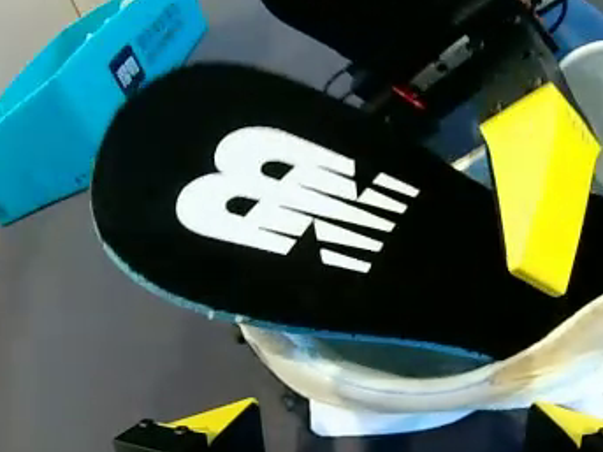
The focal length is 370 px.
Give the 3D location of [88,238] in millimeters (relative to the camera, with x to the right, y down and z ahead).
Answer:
(-220, 6, 336)

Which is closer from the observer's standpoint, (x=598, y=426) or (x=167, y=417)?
(x=598, y=426)

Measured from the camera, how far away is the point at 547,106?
0.075 meters

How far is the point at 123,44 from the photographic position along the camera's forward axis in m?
0.371

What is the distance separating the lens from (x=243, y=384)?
0.206 meters

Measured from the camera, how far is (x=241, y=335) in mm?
225

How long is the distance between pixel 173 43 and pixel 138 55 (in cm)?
9.7

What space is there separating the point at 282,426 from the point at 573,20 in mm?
583

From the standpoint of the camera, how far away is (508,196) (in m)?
0.074

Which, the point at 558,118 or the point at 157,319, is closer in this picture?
the point at 558,118

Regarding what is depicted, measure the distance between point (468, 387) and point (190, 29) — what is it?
0.619 meters

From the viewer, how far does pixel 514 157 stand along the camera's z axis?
3.04 inches

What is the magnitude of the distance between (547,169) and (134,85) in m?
0.448

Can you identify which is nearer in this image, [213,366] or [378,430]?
[378,430]

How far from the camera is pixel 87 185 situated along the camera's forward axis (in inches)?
15.21

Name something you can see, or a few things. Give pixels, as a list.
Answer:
- insole (278, 211)

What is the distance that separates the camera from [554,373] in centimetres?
8.6

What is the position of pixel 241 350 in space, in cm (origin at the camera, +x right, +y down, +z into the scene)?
(-3.9, 7.5, 21.9)
